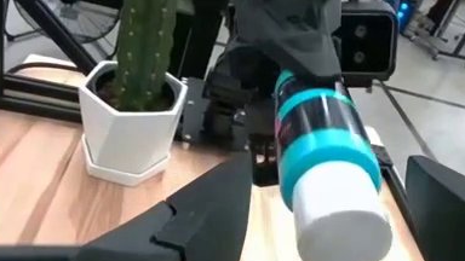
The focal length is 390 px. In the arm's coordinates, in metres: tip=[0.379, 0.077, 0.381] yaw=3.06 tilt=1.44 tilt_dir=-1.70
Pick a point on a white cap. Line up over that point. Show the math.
White cap: at (343, 225)
Where the gripper would land: (319, 191)
Error right in the picture ≈ 0.008 m
Error up in the picture ≈ -0.008 m
Picture right, in the arm's axes = (cos(yaw), sin(yaw)) = (cos(3.06), sin(3.06)) = (-0.997, 0.082)
Picture up, in the arm's axes = (-sin(yaw), cos(yaw)) = (-0.082, -0.997)
Move = error right × picture right + error up × picture up = 0.008 × (-0.997, 0.082) + (-0.008) × (-0.082, -0.997) = (-0.007, 0.009) m
Goal = tip + move = (0.379, 0.077) + (-0.007, 0.009) = (0.372, 0.086) m
Distance to move = √((-0.007)² + 0.009²) = 0.011 m
Lined up before moving (within 0.02 m)? 0.011 < 0.02, so yes
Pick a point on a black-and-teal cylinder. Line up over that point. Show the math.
Black-and-teal cylinder: at (321, 135)
Where the gripper would land: (319, 191)
Error right in the picture ≈ 0.001 m
Error up in the picture ≈ 0.024 m
Picture right, in the arm's axes = (cos(yaw), sin(yaw)) = (cos(3.06), sin(3.06)) = (-0.997, 0.082)
Picture up, in the arm's axes = (-sin(yaw), cos(yaw)) = (-0.082, -0.997)
Move = error right × picture right + error up × picture up = 0.001 × (-0.997, 0.082) + 0.024 × (-0.082, -0.997) = (-0.003, -0.024) m
Goal = tip + move = (0.379, 0.077) + (-0.003, -0.024) = (0.376, 0.053) m
Distance to move = √((-0.003)² + (-0.024)²) = 0.024 m
Lined up before moving (within 0.02 m)? 0.024 ≥ 0.02, so no
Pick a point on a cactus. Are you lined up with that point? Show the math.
Cactus: at (149, 13)
Where the gripper would land: (319, 191)
Error right in the picture ≈ -0.152 m
Error up in the picture ≈ 0.381 m
Picture right, in the arm's axes = (cos(yaw), sin(yaw)) = (cos(3.06), sin(3.06)) = (-0.997, 0.082)
Picture up, in the arm's axes = (-sin(yaw), cos(yaw)) = (-0.082, -0.997)
Move = error right × picture right + error up × picture up = -0.152 × (-0.997, 0.082) + 0.381 × (-0.082, -0.997) = (0.120, -0.392) m
Goal = tip + move = (0.379, 0.077) + (0.120, -0.392) = (0.499, -0.315) m
Distance to move = √(0.120² + (-0.392)²) = 0.410 m
Lined up (within 0.02 m)? 0.410 ≥ 0.02, so no
